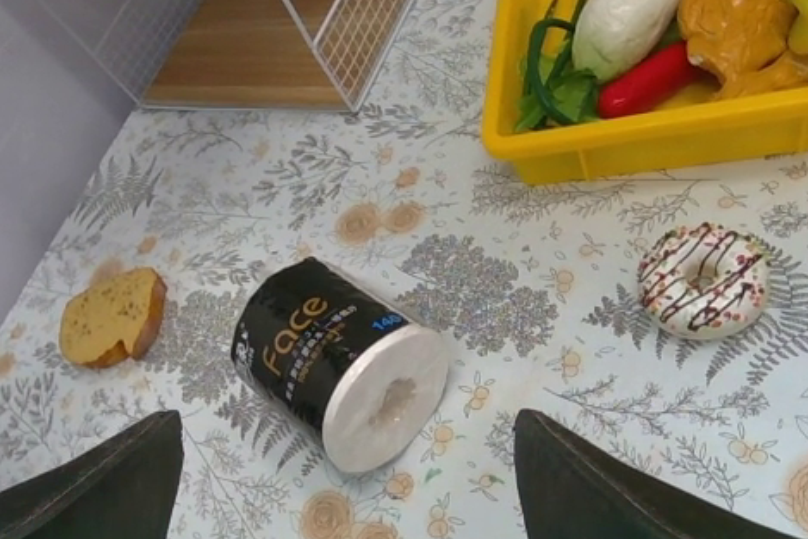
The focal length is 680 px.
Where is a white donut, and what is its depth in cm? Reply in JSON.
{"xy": [705, 272], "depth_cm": 38.1}
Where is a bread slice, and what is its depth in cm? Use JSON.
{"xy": [112, 321], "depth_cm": 60.1}
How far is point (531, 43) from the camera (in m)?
0.456
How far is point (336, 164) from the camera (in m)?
0.591
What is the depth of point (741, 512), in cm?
35.1
